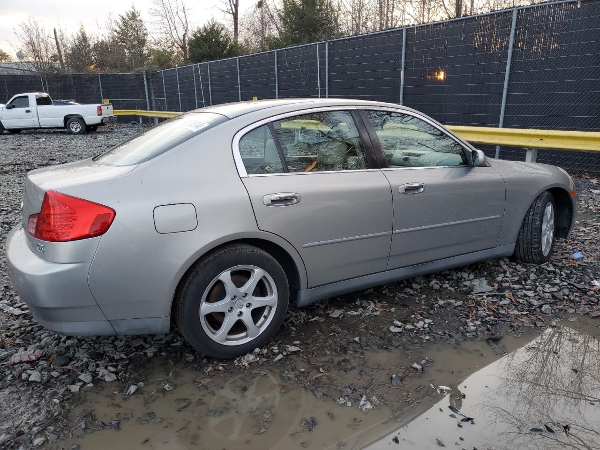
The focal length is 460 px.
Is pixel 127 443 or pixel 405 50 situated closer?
pixel 127 443

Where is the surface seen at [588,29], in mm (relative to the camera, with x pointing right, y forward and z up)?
(4874, 7734, 3293)

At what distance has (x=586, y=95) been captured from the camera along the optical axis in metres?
7.95

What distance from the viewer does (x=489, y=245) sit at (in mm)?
4086

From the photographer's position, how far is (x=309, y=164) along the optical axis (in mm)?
3209

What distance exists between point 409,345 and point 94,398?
202cm

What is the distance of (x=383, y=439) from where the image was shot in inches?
91.0

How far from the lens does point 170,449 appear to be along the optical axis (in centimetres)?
226

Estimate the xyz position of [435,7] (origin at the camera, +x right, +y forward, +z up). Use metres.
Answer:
(6.15, 20.80, 9.87)

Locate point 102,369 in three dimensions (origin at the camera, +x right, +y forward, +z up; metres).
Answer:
(-1.25, 2.91, -0.91)

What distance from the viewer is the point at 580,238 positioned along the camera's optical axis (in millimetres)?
5238

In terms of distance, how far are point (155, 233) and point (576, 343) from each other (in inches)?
113

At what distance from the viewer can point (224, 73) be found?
60.6 ft

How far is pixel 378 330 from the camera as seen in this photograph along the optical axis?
3369 millimetres

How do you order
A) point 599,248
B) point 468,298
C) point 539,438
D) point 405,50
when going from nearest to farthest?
point 539,438, point 468,298, point 599,248, point 405,50

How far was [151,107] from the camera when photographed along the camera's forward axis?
25531 mm

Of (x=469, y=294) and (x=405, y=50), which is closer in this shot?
(x=469, y=294)

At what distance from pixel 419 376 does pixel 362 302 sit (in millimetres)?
1049

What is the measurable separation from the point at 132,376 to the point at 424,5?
22.4m

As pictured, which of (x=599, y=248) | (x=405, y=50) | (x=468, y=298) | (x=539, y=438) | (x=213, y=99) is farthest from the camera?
(x=213, y=99)

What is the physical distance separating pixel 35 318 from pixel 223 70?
56.4 feet

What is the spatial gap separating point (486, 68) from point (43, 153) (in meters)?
12.0

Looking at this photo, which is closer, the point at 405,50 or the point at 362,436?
the point at 362,436
